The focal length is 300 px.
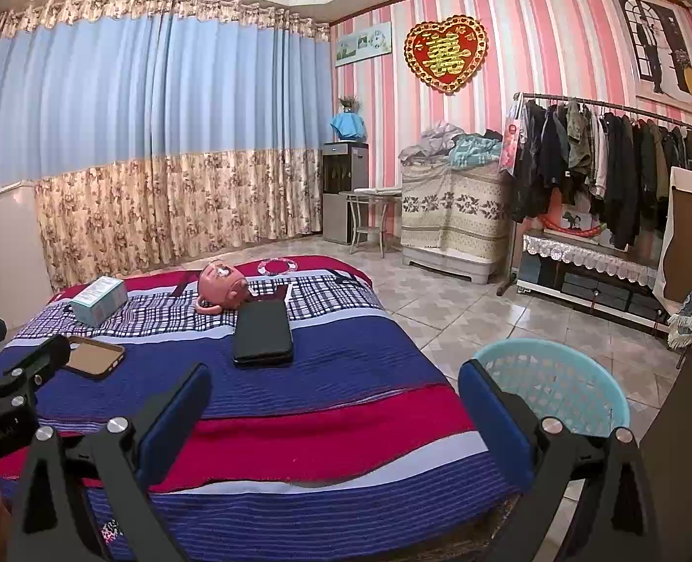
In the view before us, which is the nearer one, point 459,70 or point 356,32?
point 459,70

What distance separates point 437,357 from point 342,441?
1052mm

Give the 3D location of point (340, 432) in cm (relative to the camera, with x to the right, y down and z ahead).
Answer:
(-0.4, 14.4, 26.1)

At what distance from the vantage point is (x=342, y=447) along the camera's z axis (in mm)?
246

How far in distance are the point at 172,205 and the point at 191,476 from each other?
8.251 ft

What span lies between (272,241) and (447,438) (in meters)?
2.93

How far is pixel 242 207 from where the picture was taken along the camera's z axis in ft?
8.79

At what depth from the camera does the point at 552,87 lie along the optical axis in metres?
1.50

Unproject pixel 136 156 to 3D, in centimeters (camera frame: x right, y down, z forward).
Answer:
(-165.2, -98.3, 181.9)

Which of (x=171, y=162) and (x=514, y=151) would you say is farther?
(x=171, y=162)

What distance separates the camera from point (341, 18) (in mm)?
2477

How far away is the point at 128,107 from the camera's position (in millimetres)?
1622

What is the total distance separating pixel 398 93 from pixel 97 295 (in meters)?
2.88

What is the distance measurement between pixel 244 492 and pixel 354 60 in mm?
3517

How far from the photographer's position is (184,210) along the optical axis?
2.28 metres

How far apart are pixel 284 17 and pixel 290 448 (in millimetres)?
3565

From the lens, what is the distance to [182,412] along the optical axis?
0.08 metres

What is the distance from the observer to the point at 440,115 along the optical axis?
224.8 cm

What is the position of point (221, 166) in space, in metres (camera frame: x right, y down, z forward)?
(-1.108, -1.020, 2.399)

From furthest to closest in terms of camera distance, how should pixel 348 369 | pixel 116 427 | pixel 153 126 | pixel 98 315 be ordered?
pixel 153 126
pixel 98 315
pixel 348 369
pixel 116 427

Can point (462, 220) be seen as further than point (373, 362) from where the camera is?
Yes

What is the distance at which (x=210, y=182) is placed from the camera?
237.6 centimetres

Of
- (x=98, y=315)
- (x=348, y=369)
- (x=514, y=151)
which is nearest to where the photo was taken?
(x=348, y=369)
